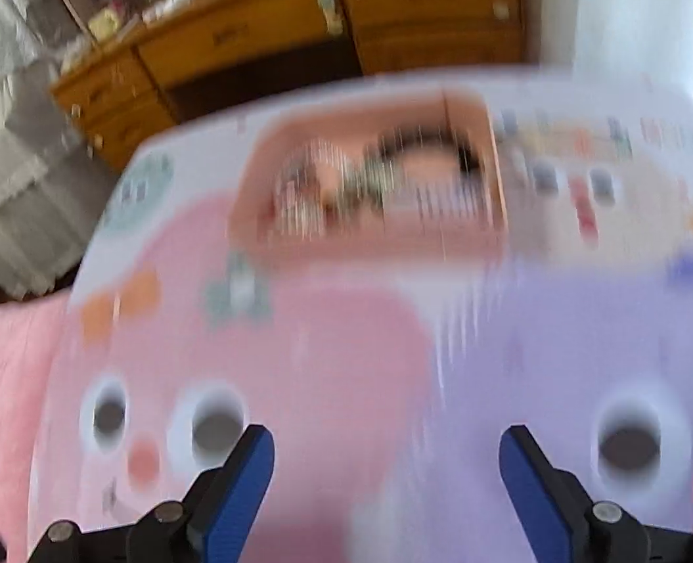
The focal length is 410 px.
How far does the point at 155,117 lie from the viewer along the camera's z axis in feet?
3.027

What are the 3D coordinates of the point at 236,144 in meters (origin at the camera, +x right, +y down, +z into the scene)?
(-0.115, -0.142, 0.391)

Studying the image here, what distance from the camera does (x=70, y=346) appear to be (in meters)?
0.321

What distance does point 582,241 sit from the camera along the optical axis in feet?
0.754

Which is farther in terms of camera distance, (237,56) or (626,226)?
(237,56)

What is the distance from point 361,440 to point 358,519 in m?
0.044

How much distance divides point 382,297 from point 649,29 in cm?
43.7

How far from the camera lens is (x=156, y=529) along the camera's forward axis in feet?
0.208

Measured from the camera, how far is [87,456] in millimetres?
254

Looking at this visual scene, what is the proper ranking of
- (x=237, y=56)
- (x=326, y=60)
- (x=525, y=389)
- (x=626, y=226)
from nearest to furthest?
(x=525, y=389), (x=626, y=226), (x=237, y=56), (x=326, y=60)

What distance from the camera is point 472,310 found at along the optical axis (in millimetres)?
228

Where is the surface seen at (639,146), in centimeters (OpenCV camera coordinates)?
(24.0, -12.3, 25.9)

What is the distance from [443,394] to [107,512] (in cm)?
25.9

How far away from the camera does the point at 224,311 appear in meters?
0.280

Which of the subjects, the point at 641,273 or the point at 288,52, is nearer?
the point at 641,273

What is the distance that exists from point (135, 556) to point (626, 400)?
0.744 feet

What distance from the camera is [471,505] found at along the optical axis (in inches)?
6.77

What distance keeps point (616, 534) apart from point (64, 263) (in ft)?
5.885

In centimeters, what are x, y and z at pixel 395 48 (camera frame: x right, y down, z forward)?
(8.8, -48.4, 72.7)

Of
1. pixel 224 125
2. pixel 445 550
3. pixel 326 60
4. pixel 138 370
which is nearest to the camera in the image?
pixel 445 550

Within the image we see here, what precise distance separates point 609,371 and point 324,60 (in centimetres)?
88.9

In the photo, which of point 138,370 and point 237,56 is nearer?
point 138,370

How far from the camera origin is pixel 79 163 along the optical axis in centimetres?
103.8
